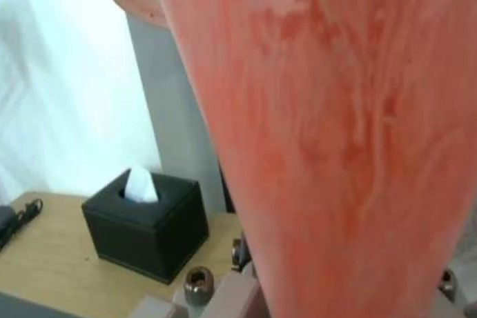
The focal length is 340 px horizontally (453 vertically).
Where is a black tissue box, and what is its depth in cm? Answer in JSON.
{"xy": [148, 238], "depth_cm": 55.9}
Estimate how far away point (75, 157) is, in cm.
85.8
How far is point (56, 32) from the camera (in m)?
0.730
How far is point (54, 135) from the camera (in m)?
0.860
